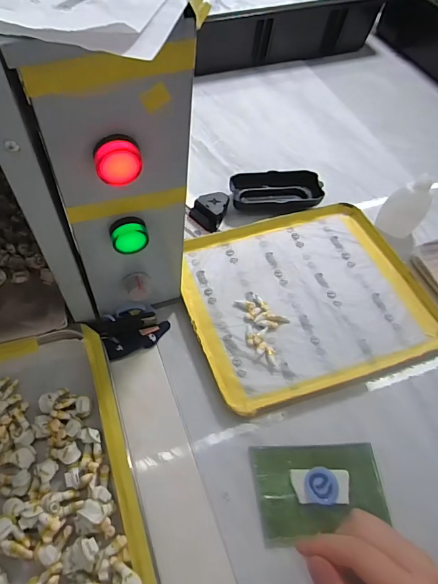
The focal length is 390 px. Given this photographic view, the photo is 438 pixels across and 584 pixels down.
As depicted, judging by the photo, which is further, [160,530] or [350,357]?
[350,357]

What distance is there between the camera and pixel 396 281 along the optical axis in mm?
454

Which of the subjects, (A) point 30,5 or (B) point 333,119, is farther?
(B) point 333,119

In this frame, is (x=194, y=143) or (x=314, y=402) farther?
(x=194, y=143)

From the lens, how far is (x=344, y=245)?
1.553 feet

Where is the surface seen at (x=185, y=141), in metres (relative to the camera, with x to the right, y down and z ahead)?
(-0.023, -0.095, 0.243)

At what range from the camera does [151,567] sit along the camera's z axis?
0.279 m

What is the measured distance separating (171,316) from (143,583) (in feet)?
0.729

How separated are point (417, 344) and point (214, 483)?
0.242m

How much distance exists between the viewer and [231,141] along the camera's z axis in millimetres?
560

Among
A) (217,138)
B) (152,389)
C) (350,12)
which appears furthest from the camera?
(350,12)

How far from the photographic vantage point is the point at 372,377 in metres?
0.392

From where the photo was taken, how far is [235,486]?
331 mm

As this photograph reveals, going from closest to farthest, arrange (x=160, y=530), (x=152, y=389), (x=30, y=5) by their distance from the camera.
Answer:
(x=30, y=5) < (x=160, y=530) < (x=152, y=389)

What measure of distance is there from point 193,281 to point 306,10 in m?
0.471

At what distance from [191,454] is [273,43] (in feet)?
2.010

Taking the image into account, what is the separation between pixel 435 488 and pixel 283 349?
0.168 metres

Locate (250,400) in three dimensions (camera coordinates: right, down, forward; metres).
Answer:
(0.026, 0.100, 0.369)

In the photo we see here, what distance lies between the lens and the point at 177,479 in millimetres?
334

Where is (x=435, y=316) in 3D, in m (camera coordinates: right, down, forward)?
(0.217, 0.024, 0.435)

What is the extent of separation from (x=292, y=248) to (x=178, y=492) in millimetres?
285

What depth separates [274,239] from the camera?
467 mm

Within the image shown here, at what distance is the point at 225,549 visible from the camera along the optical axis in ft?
1.019
